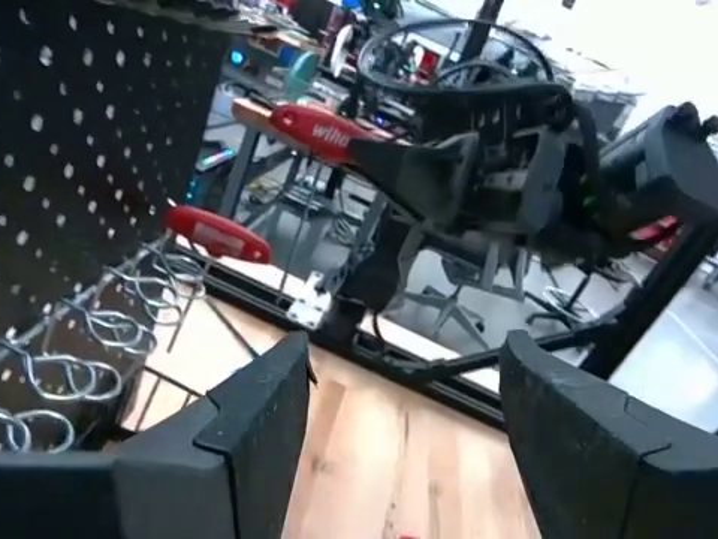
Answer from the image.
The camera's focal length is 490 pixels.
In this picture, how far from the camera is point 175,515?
approx. 45 millimeters

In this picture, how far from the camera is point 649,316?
approx. 647 millimeters

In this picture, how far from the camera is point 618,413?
approx. 67 millimeters

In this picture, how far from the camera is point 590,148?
approx. 307 millimeters

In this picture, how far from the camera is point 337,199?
approx. 3365 millimeters

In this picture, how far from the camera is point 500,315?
approx. 3275 millimeters

